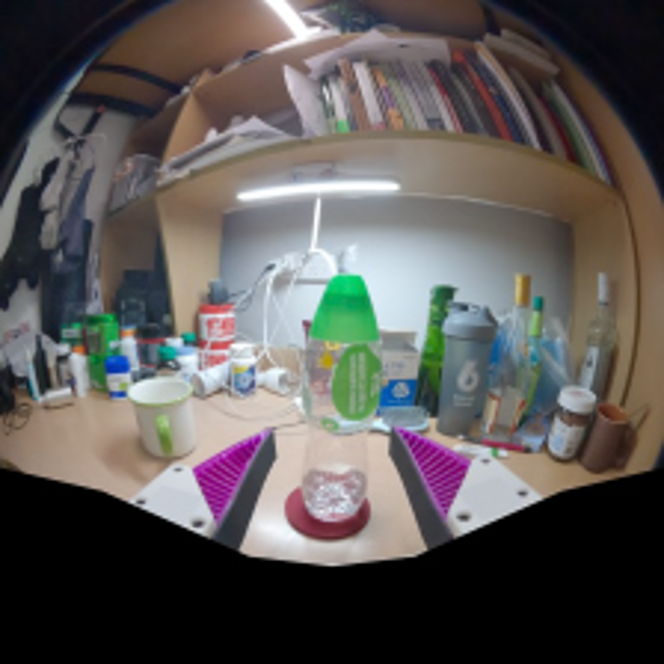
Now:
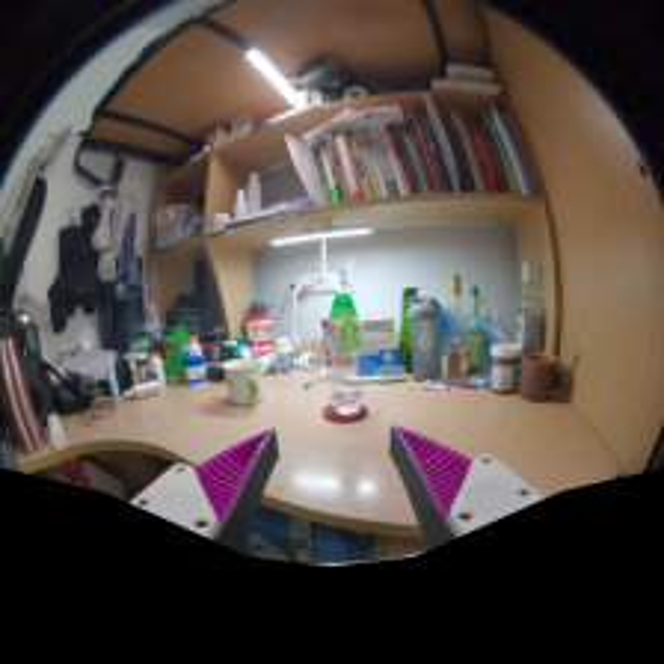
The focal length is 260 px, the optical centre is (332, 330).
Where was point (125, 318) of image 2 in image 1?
[64, 296]
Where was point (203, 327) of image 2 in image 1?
[149, 315]
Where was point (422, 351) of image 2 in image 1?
[462, 392]
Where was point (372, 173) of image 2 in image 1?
[405, 106]
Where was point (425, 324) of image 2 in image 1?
[472, 349]
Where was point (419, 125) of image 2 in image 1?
[473, 68]
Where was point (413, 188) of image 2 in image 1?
[469, 133]
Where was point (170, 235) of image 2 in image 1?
[123, 193]
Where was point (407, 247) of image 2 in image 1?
[435, 230]
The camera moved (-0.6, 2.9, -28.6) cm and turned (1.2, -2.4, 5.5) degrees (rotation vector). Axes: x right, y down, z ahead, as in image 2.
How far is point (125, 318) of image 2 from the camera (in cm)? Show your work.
Match in image 1: (64, 296)
Lens distortion: too large to triangulate
Estimated depth ~ 70.1 cm
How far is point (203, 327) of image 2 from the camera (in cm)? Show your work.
Match in image 1: (149, 315)
Lens distortion: too large to triangulate
Estimated depth ~ 92.7 cm
